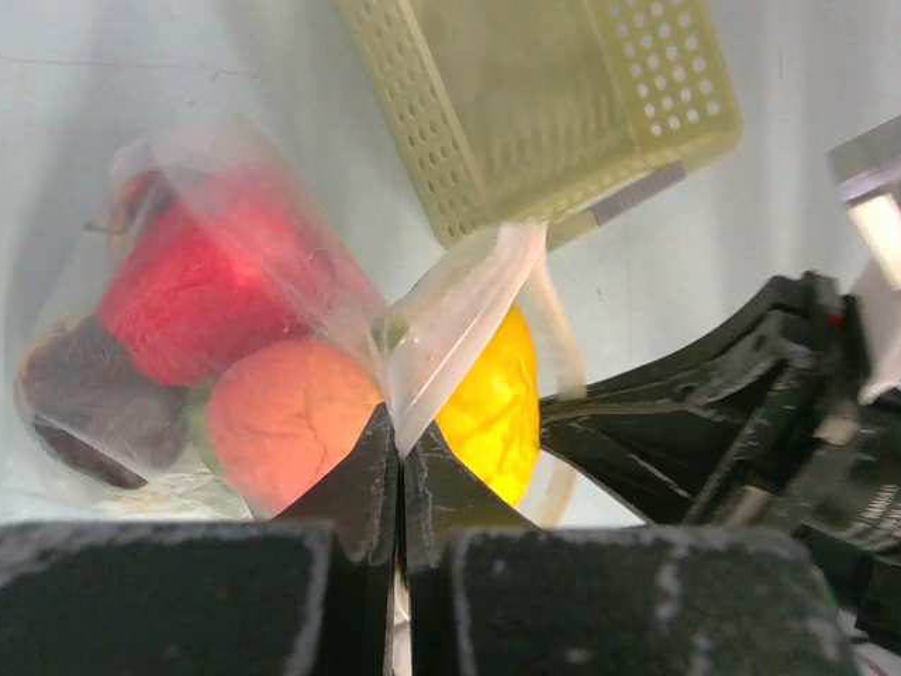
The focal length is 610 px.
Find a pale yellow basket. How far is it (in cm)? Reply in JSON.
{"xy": [558, 99], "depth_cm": 44.3}
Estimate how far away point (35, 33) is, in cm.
30.4
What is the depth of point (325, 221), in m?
0.350
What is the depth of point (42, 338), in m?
0.306
